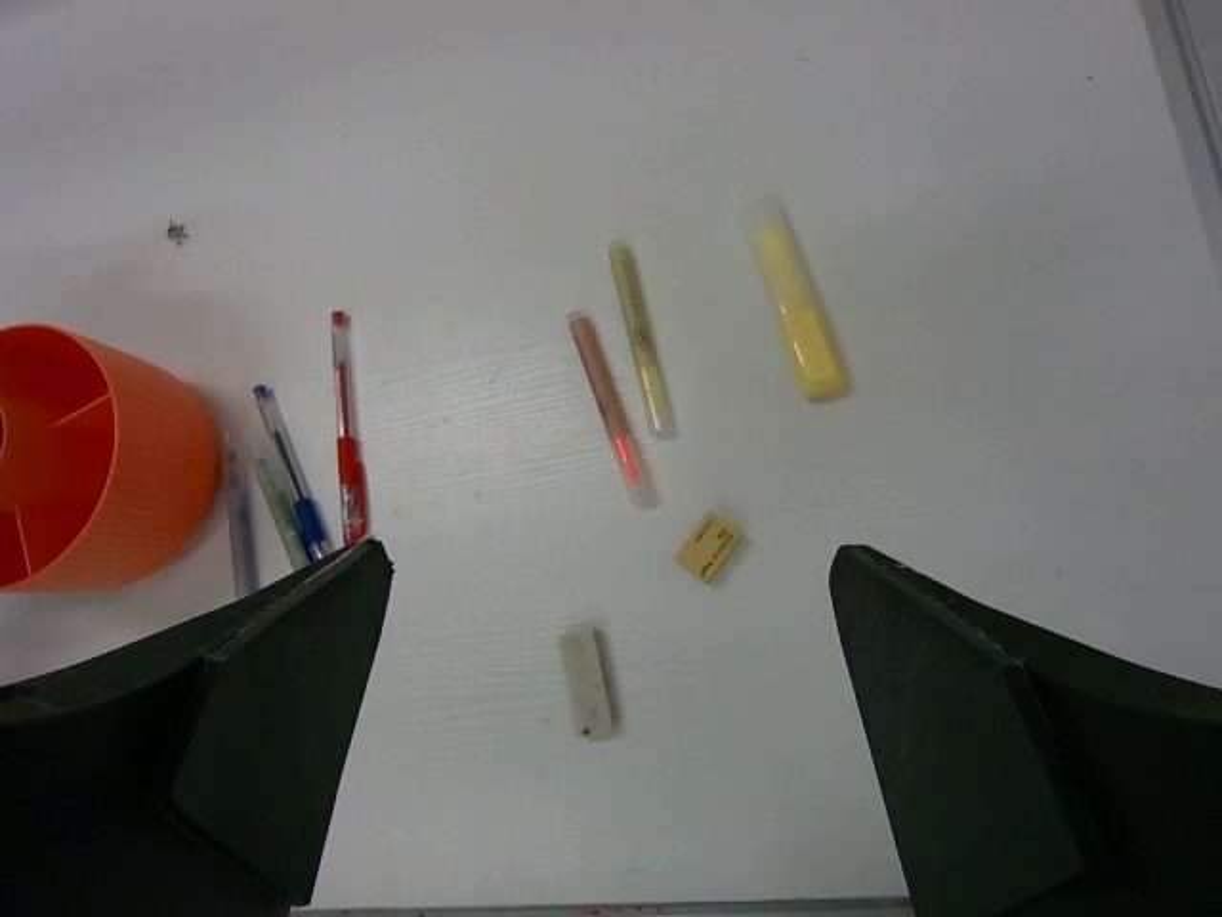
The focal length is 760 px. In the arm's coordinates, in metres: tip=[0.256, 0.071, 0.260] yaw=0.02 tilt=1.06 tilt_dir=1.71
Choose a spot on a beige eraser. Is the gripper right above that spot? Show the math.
Beige eraser: at (707, 545)
Spot straight below the gripper: (719, 586)
Gap right in the image ≈ -0.005 m
Gap up in the image ≈ 0.021 m
Image right, in the arm's axes = (cos(yaw), sin(yaw)) = (cos(0.02), sin(0.02)) = (1.000, 0.020)
Image up, in the arm's axes = (-sin(yaw), cos(yaw)) = (-0.020, 1.000)
Move = gap right * image right + gap up * image up = -0.005 * (1.000, 0.020) + 0.021 * (-0.020, 1.000) = (-0.005, 0.021) m
New position = tip + move = (0.256, 0.071) + (-0.005, 0.021) = (0.251, 0.092) m
Length of the move = sqrt((-0.005)^2 + 0.021^2) = 0.022 m
Lined up (within 0.02 m)? 0.022 >= 0.02, so no
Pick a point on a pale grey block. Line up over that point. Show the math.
Pale grey block: at (589, 681)
Spot straight below the gripper: (719, 586)
Gap right in the image ≈ -0.068 m
Gap up in the image ≈ -0.049 m
Image right, in the arm's axes = (cos(yaw), sin(yaw)) = (cos(0.02), sin(0.02)) = (1.000, 0.020)
Image up, in the arm's axes = (-sin(yaw), cos(yaw)) = (-0.020, 1.000)
Move = gap right * image right + gap up * image up = -0.068 * (1.000, 0.020) + (-0.049) * (-0.020, 1.000) = (-0.067, -0.050) m
New position = tip + move = (0.256, 0.071) + (-0.067, -0.050) = (0.189, 0.021) m
Length of the move = sqrt((-0.067)^2 + (-0.050)^2) = 0.084 m
Lined up before moving (within 0.02 m)? 0.084 >= 0.02, so no
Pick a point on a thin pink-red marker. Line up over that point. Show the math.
Thin pink-red marker: at (611, 405)
Spot straight below the gripper: (719, 586)
Gap right in the image ≈ -0.056 m
Gap up in the image ≈ 0.100 m
Image right, in the arm's axes = (cos(yaw), sin(yaw)) = (cos(0.02), sin(0.02)) = (1.000, 0.020)
Image up, in the arm's axes = (-sin(yaw), cos(yaw)) = (-0.020, 1.000)
Move = gap right * image right + gap up * image up = -0.056 * (1.000, 0.020) + 0.100 * (-0.020, 1.000) = (-0.058, 0.099) m
New position = tip + move = (0.256, 0.071) + (-0.058, 0.099) = (0.198, 0.170) m
Length of the move = sqrt((-0.058)^2 + 0.099^2) = 0.115 m
Lined up before moving (within 0.02 m)? 0.115 >= 0.02, so no
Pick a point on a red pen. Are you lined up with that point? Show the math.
Red pen: at (346, 430)
Spot straight below the gripper: (719, 586)
Gap right in the image ≈ -0.222 m
Gap up in the image ≈ 0.094 m
Image right, in the arm's axes = (cos(yaw), sin(yaw)) = (cos(0.02), sin(0.02)) = (1.000, 0.020)
Image up, in the arm's axes = (-sin(yaw), cos(yaw)) = (-0.020, 1.000)
Move = gap right * image right + gap up * image up = -0.222 * (1.000, 0.020) + 0.094 * (-0.020, 1.000) = (-0.224, 0.090) m
New position = tip + move = (0.256, 0.071) + (-0.224, 0.090) = (0.032, 0.161) m
Length of the move = sqrt((-0.224)^2 + 0.090^2) = 0.241 m
Lined up (within 0.02 m)? 0.241 >= 0.02, so no
